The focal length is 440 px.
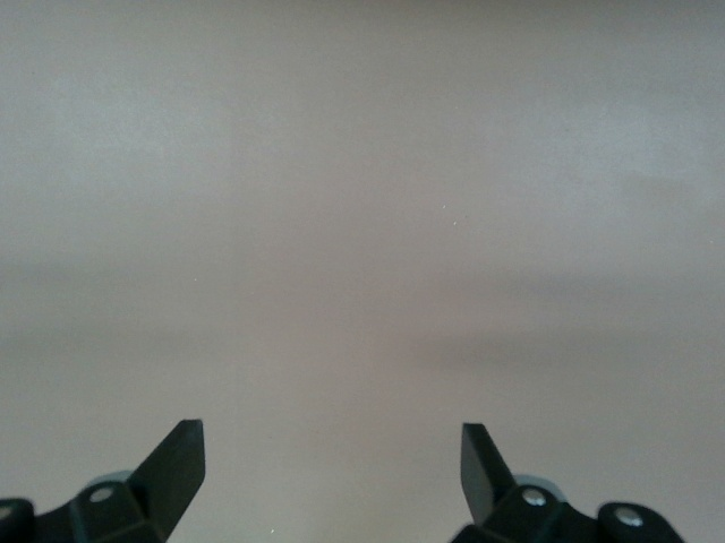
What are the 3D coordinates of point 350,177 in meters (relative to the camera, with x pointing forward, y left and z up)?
(0.502, 0.017, 0.110)

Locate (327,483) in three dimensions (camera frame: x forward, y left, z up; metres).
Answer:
(0.575, 0.049, -0.277)

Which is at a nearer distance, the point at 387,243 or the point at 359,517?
the point at 387,243

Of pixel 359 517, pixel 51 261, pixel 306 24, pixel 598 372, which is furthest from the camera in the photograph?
pixel 359 517

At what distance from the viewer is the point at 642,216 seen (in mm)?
515

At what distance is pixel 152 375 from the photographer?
543 millimetres

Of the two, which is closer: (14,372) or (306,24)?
(306,24)

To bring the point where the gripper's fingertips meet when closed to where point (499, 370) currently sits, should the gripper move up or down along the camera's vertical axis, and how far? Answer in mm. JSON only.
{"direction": "down", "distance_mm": 62}

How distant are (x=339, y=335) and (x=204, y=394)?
0.187 meters

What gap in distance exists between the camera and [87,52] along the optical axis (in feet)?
1.551

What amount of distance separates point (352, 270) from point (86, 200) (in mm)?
319

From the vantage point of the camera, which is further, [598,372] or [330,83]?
[598,372]

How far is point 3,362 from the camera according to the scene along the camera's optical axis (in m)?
0.537

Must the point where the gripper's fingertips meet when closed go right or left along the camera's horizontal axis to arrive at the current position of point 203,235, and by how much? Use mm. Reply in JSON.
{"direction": "left", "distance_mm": 179}

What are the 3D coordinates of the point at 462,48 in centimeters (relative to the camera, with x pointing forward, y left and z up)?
(47.9, -10.7, 24.8)

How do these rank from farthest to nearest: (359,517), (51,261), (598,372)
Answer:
(359,517) > (598,372) > (51,261)

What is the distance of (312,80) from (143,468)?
0.451 meters

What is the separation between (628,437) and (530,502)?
577mm

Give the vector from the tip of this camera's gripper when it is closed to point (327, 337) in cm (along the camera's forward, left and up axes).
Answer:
(37.4, 3.5, -1.9)

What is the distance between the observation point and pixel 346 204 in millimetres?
508

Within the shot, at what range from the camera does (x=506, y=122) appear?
19.44 inches

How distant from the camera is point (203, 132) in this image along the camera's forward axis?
49.1 centimetres

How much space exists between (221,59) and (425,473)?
22.02 inches

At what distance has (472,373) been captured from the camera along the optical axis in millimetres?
548

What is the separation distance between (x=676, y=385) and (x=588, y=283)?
7.24 inches

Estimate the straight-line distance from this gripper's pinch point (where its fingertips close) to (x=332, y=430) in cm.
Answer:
42.2

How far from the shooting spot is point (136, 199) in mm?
503
